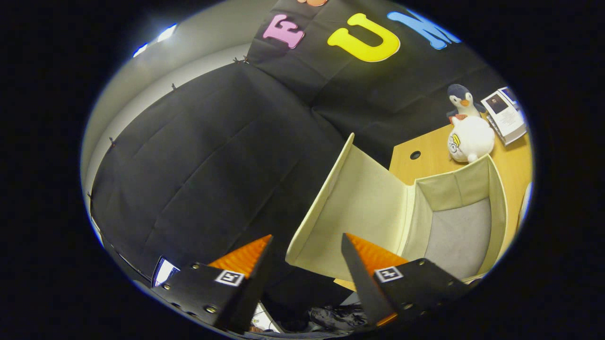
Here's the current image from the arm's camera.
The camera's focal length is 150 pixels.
whats closer to the camera the wooden desk at pixel (425, 163) or the spot at pixel (332, 105)
[A] the spot at pixel (332, 105) [B] the wooden desk at pixel (425, 163)
Answer:
[B]
Which of the two, the spot at pixel (292, 149) or the spot at pixel (432, 154), is further from the camera?
[A] the spot at pixel (292, 149) [B] the spot at pixel (432, 154)
Answer:
[A]
Give the depth of the spot at pixel (297, 175) relative to the camera.
[A] 110.9 centimetres [B] 76.6 centimetres [C] 52.9 centimetres
Answer:
[B]
Estimate the camera's range to the spot at pixel (401, 131).
[A] 49.8 centimetres [B] 71.4 centimetres [C] 102.3 centimetres
Answer:
[B]
Which is farther out, the spot at pixel (397, 112) or the spot at pixel (191, 119)?
[A] the spot at pixel (397, 112) [B] the spot at pixel (191, 119)
Answer:
[A]
What's the distance between the wooden desk at pixel (425, 163) and the spot at pixel (292, 149)?
[A] 101.2 centimetres [B] 38.5 centimetres [C] 62.4 centimetres
Answer:
[C]
